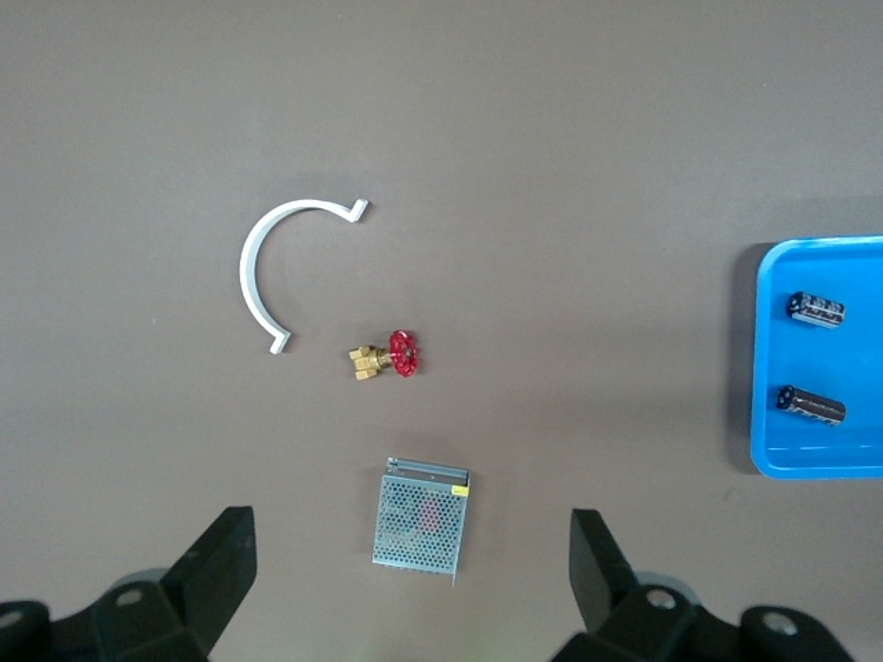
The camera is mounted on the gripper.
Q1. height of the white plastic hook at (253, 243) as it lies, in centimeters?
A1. ~2.5cm

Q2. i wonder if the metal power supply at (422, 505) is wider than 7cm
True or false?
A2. true

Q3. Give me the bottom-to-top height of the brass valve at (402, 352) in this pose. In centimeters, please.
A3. ~4.5cm

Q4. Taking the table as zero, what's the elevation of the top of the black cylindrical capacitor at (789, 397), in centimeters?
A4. ~2.9cm

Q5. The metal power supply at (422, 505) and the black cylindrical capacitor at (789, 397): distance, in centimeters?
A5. ~42.3cm

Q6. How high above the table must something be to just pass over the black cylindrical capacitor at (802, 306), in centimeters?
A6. ~3.6cm

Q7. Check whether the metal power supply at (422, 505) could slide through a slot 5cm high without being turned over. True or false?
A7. true

